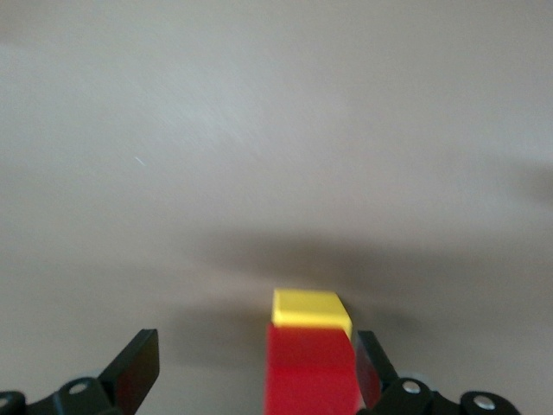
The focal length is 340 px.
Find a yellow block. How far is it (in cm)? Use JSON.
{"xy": [296, 307], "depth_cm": 24.1}
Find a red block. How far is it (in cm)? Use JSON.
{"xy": [312, 379], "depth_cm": 18.4}
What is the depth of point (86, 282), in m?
0.264
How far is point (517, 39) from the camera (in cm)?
25.0
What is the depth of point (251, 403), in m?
0.279
